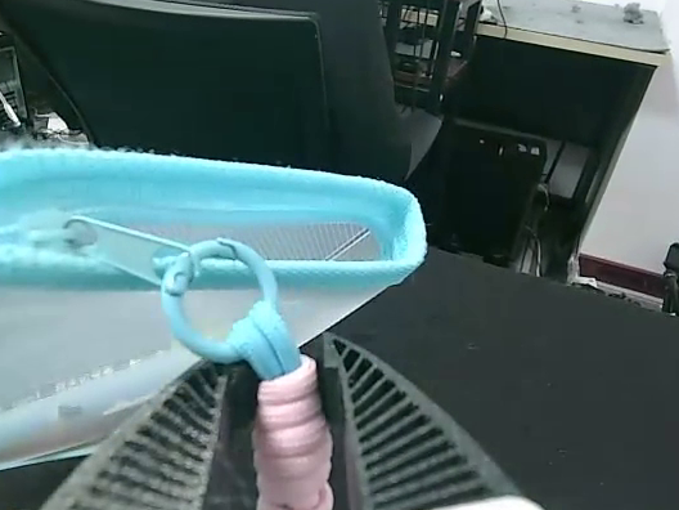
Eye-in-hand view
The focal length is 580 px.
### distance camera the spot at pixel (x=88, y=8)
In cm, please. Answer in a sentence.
The spot at pixel (x=88, y=8) is at a depth of 52.7 cm.

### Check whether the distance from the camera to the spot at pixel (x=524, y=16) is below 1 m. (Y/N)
N

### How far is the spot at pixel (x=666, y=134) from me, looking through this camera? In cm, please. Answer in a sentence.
The spot at pixel (x=666, y=134) is at a depth of 139.7 cm.

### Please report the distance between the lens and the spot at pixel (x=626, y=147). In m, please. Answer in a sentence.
From where the picture was taken, the spot at pixel (x=626, y=147) is about 1.470 m away.

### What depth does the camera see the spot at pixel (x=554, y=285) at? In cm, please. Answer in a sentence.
The range from the camera to the spot at pixel (x=554, y=285) is 41.5 cm.

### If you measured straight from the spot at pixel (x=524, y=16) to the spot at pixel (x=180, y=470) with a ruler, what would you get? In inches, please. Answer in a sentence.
Measured point to point, the spot at pixel (x=524, y=16) and the spot at pixel (x=180, y=470) are 55.5 in apart.

